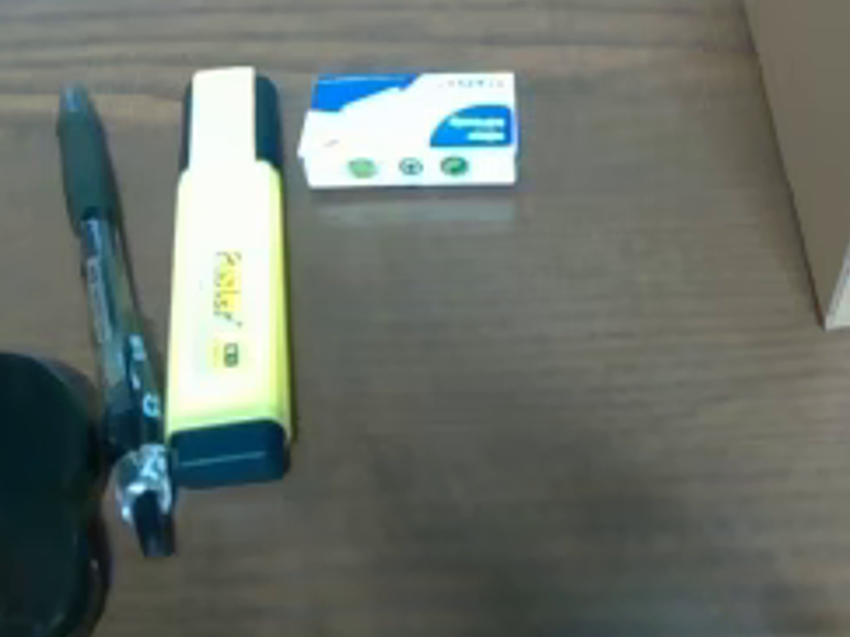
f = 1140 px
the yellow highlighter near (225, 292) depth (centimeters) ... 24.9
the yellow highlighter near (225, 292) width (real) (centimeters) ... 2.5
